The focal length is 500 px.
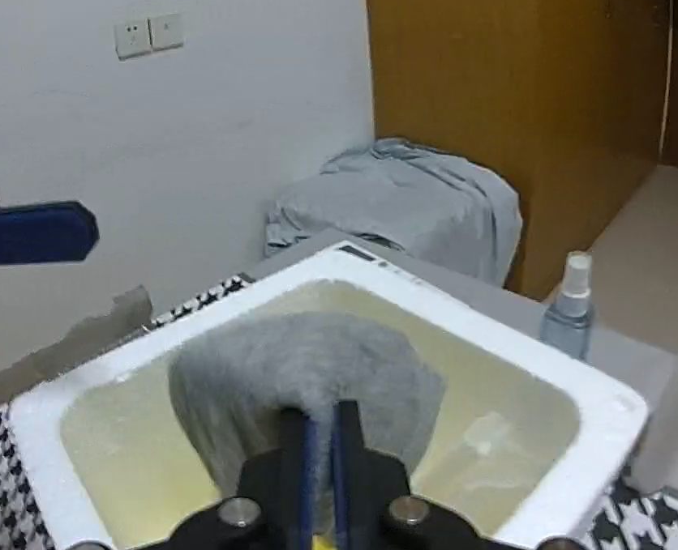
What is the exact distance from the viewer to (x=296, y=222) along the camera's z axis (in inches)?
52.31

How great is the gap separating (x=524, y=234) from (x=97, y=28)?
1279mm

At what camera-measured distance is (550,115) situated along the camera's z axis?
4.272 feet

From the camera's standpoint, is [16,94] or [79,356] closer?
[16,94]

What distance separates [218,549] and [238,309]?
0.510 feet

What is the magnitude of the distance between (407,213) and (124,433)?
1102 mm

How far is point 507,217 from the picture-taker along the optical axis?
52.44 inches

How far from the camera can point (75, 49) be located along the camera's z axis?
2.917 ft

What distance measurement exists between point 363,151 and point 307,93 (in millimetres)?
308

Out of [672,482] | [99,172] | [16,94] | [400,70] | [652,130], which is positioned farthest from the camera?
[652,130]

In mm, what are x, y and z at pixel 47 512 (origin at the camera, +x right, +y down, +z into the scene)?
(-89, 73, 121)

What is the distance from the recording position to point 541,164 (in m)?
1.35

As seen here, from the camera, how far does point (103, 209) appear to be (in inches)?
42.32

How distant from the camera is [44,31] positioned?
82.4 centimetres

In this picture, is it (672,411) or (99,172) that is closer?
(672,411)

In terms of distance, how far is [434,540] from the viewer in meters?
0.07

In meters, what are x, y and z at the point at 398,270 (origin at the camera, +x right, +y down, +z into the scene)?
(0.062, -0.005, 0.520)

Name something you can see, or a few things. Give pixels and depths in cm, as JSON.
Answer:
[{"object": "foam box", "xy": [588, 394], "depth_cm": 15.5}, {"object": "grey sock", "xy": [308, 374], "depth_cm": 12.5}]
